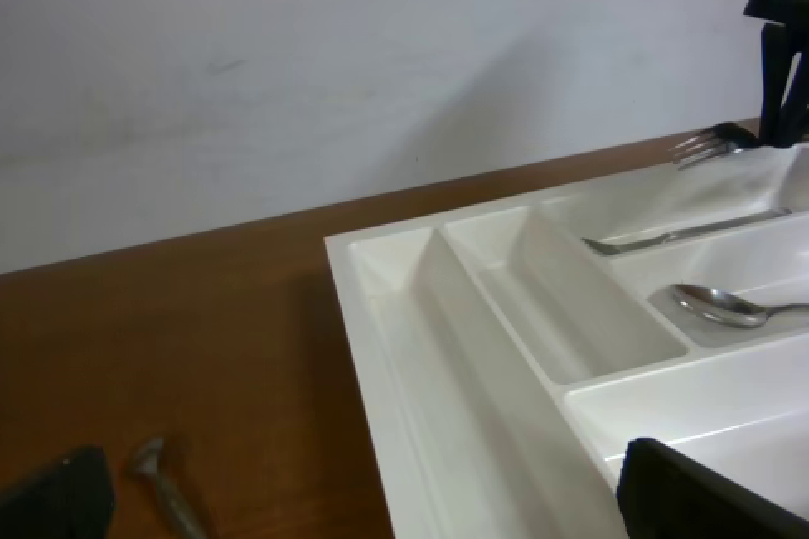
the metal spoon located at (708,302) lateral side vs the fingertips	right
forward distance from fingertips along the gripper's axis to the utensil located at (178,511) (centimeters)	13.4
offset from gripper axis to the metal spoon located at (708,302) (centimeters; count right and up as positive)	23.0, -10.1
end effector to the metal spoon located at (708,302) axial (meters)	0.249
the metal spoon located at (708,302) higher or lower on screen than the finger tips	higher
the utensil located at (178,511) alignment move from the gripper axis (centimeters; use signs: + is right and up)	-10.3, -16.8
